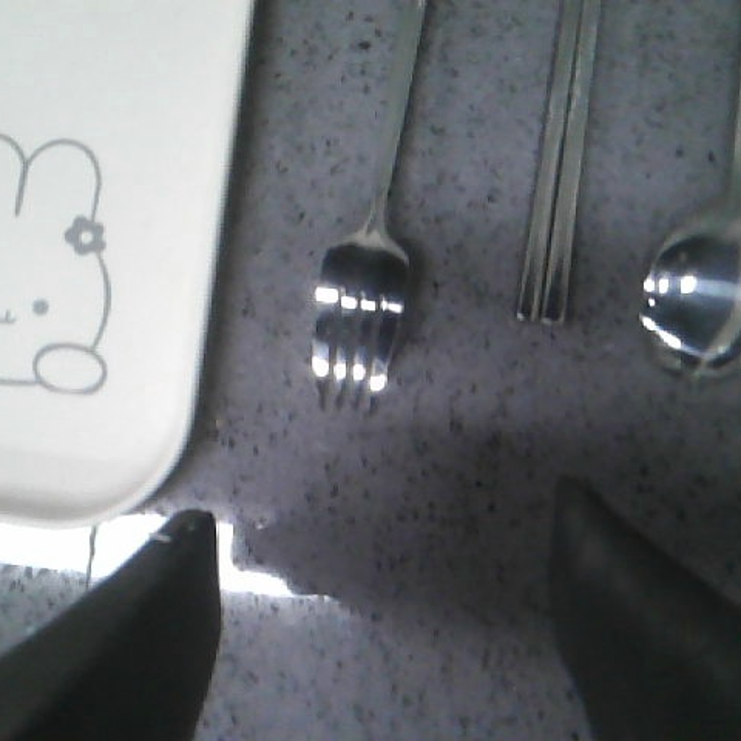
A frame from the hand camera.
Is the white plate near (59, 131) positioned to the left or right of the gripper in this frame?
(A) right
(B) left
B
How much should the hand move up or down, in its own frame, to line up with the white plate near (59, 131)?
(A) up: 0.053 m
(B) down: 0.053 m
A
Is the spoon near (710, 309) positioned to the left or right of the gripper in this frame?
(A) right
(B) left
A
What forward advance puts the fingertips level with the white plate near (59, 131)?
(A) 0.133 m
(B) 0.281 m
A
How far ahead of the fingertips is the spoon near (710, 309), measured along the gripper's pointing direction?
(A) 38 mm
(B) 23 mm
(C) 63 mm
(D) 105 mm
D
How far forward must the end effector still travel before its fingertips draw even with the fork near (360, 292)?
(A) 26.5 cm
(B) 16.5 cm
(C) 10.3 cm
C
